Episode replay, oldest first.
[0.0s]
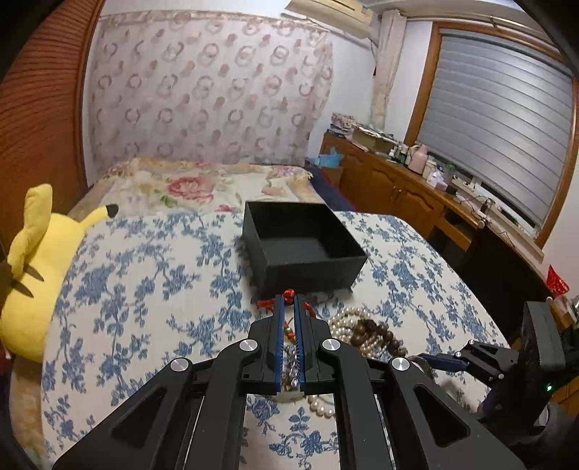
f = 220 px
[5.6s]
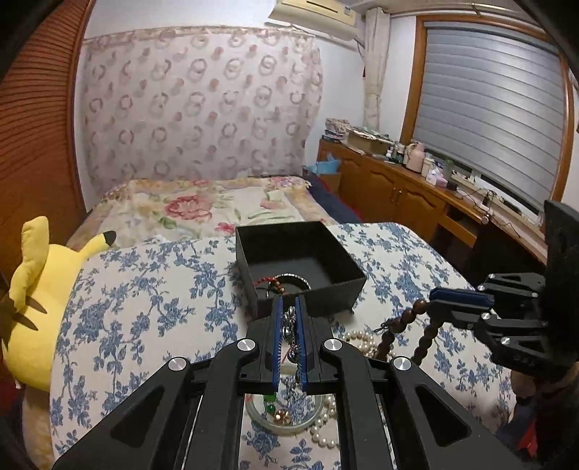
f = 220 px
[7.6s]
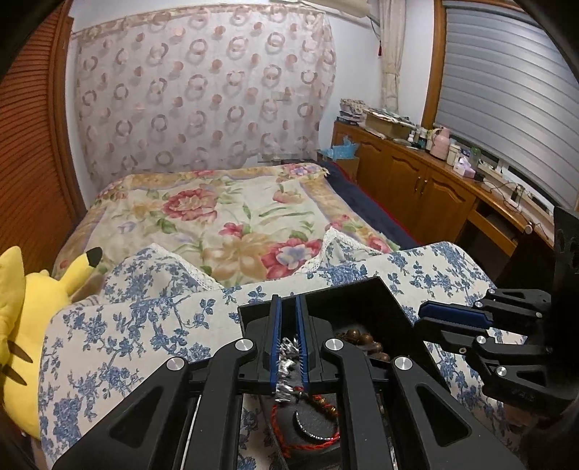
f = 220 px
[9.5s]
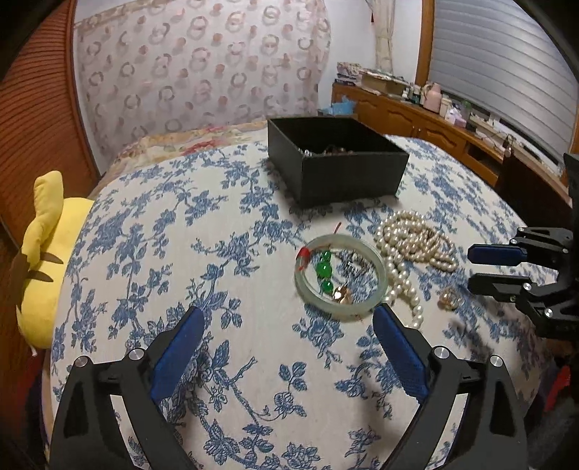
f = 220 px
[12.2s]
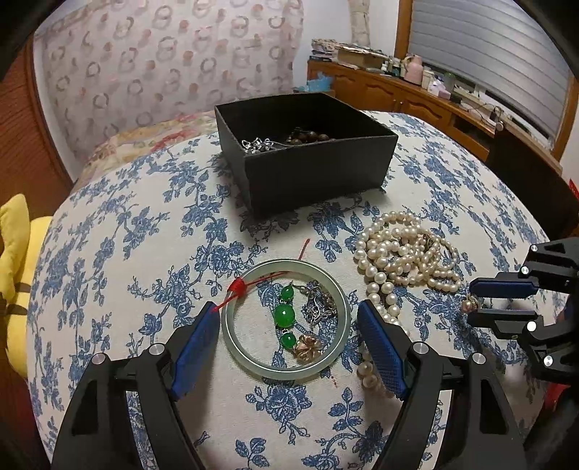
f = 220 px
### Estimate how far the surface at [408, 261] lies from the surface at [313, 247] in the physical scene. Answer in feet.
0.2 feet

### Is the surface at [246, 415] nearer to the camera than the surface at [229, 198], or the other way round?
the surface at [246, 415]

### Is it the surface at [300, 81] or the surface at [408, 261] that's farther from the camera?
the surface at [300, 81]

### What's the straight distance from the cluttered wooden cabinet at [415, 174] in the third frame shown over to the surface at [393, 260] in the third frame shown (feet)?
4.2 feet

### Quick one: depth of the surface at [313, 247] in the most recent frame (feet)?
0.5 feet

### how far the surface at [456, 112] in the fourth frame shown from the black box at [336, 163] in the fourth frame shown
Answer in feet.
5.1 feet

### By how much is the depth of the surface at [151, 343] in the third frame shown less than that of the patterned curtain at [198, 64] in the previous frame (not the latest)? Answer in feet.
3.7 feet

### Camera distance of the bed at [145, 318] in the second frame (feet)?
0.7 feet

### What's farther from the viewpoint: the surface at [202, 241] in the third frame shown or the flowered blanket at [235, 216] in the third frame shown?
the flowered blanket at [235, 216] in the third frame shown

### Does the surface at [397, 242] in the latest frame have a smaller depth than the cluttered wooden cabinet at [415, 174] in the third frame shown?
yes

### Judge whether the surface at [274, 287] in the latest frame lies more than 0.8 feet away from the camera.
no

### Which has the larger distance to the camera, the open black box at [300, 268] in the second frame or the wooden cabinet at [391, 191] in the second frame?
the wooden cabinet

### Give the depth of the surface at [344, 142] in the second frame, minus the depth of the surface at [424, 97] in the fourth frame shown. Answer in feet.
2.3 feet

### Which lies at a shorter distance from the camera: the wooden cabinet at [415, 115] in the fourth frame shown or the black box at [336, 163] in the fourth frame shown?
the black box

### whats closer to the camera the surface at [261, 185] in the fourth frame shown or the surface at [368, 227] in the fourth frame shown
the surface at [368, 227] in the fourth frame shown

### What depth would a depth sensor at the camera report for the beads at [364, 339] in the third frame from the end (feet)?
0.6 feet

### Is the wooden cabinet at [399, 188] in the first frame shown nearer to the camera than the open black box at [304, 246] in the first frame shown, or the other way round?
the open black box

